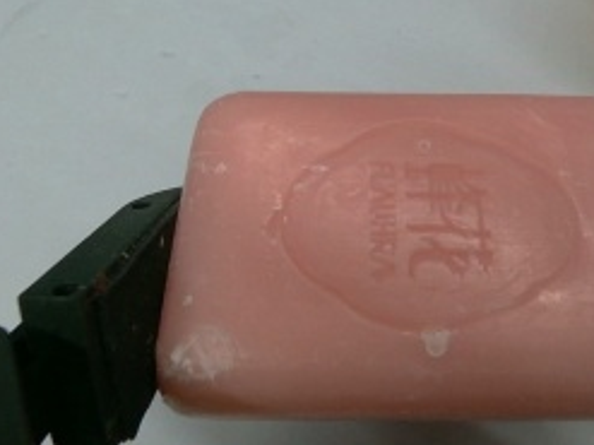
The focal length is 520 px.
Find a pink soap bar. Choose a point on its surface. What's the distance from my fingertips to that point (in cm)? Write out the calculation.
Where the fingertips would meet: pixel (405, 237), depth ≈ 11.2 cm
Pink soap bar: pixel (426, 258), depth ≈ 7.4 cm
Ahead = object depth − fingertip depth = 7.4 − 11.2 = -3.8 cm
Right of the fingertips ≈ 0.0 cm
Down from the fingertips ≈ 0.0 cm
Distance = √(ahead² + right² + down²) = √((-3.8)² + 0.0² + 0.0²) = 3.8 cm
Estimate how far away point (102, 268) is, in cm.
7.0
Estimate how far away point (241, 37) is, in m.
0.19
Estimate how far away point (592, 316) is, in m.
0.07
